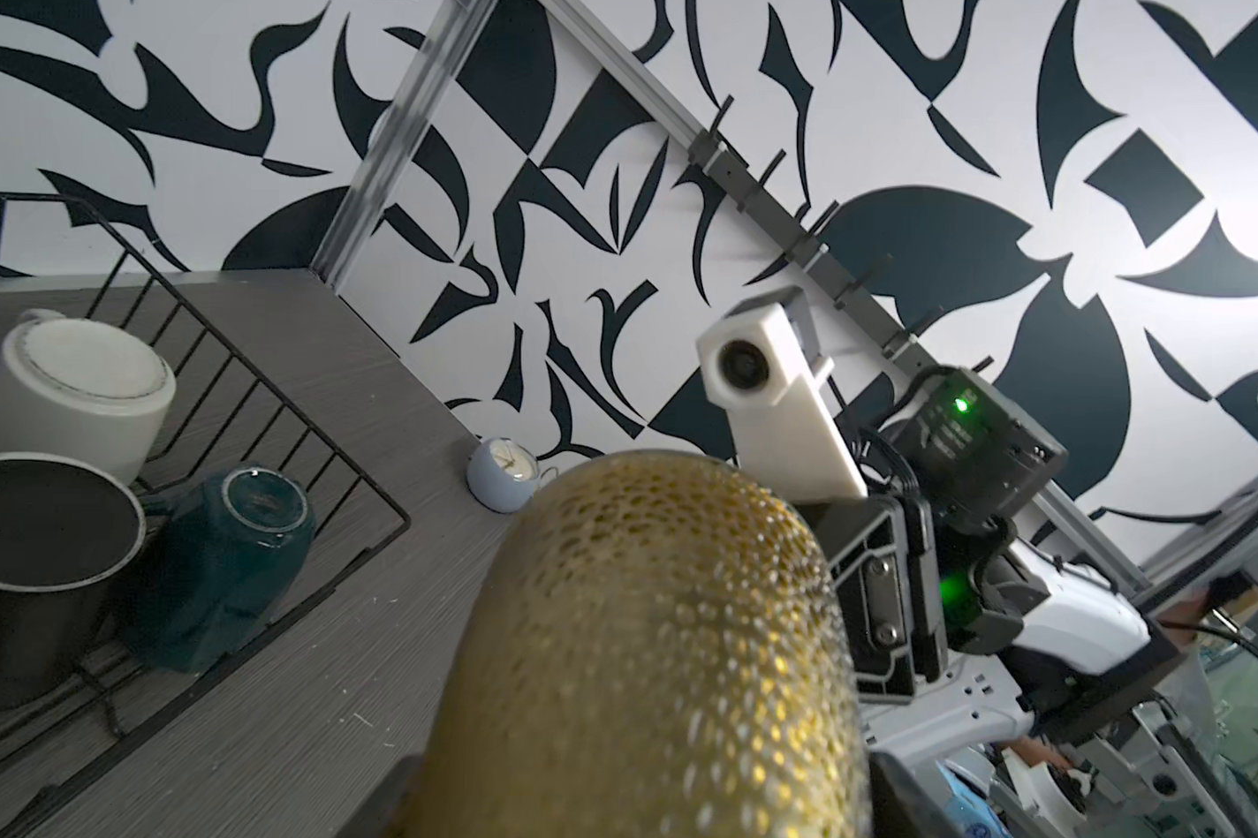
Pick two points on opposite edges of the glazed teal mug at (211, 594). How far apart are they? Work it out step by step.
Actual size ~ 12.8 cm
Opposite edges: (192, 672), (244, 465)
Size in the image = sqrt((244 - 192)**2 + (672 - 465)**2) = 213 px
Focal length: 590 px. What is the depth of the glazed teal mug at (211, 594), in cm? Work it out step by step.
Distance from the camera = focal length * actual size / size in the image = 590 * 12.8 / 213 = 35.5 cm
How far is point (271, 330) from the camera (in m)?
0.669
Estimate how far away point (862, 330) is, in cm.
69.7
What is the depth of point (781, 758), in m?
0.073
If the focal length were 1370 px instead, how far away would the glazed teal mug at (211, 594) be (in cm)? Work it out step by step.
Distance from the camera = focal length * actual size / size in the image = 1370 * 12.8 / 213 = 82.3 cm
